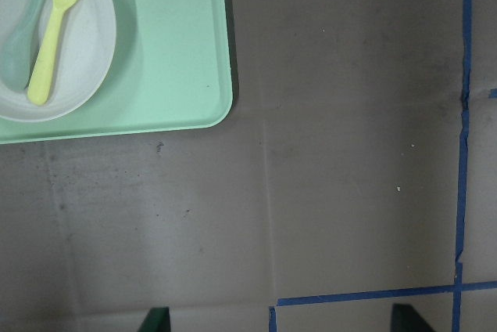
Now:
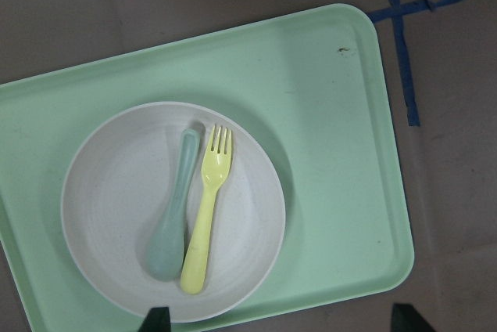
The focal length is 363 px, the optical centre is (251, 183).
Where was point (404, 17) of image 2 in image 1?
out of view
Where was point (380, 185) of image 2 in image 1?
[212, 32]
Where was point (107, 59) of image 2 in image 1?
out of view
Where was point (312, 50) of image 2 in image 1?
out of view
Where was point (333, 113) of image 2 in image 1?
out of view
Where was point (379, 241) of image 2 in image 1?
[207, 85]
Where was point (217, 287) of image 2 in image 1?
[61, 104]
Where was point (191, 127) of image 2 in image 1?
out of view
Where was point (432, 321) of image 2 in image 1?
[249, 168]
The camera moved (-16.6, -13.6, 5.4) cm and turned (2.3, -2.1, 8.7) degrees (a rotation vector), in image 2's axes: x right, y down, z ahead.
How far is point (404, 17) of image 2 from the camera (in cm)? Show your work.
In image 1: out of view, so can't triangulate
Depth ≈ 31.3 cm
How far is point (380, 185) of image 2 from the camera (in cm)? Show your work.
In image 1: (212, 32)
Lens distortion: small
Corrected for the turn = (212, 32) rotated by (-2.3, 2.1, -8.7) degrees = (205, 56)
Disparity in x = 205 - 380 = -175 px
Pixels from centre = 205 - 251 = -46 px
Depth = (focal length * move right - pixels from centre * move ahead) / disparity = (363 * (-16.6) - (-46) * 5.4) / (-175) = (-6025.8 - (-248.4)) / (-175) = -5777.4 / (-175) = 33.0 cm
